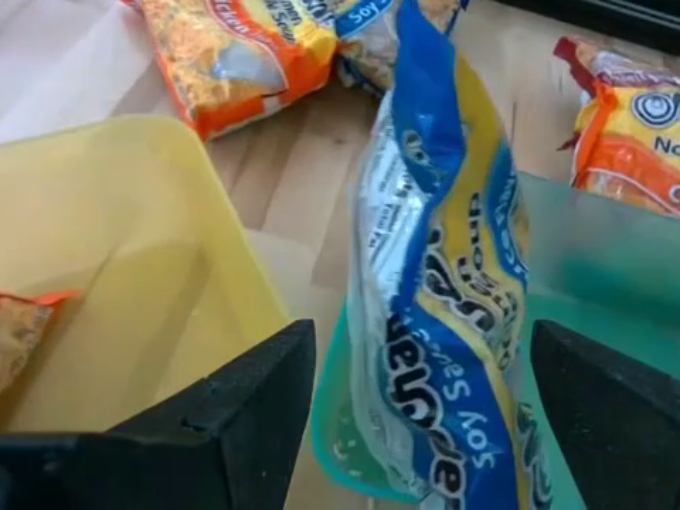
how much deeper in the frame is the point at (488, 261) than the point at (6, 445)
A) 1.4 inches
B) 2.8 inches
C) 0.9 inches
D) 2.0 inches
B) 2.8 inches
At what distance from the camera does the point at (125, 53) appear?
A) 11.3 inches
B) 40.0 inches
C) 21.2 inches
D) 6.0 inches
A) 11.3 inches
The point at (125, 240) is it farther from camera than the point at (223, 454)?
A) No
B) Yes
B) Yes
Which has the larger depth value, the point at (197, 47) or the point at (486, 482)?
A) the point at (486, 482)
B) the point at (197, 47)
B) the point at (197, 47)
